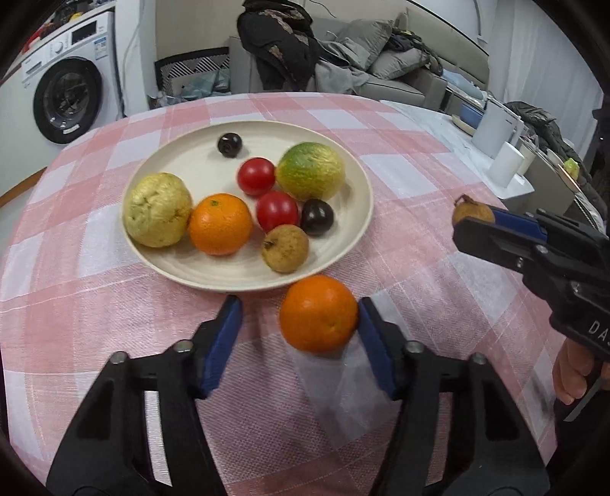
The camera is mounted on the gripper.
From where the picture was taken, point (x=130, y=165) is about 23.8cm away.
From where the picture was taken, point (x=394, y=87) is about 130.2cm away.
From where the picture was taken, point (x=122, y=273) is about 15.0cm away.
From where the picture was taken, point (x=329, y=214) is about 18.2cm away.
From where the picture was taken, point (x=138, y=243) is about 14.1cm away.
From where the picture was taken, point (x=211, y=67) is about 146.7cm away.
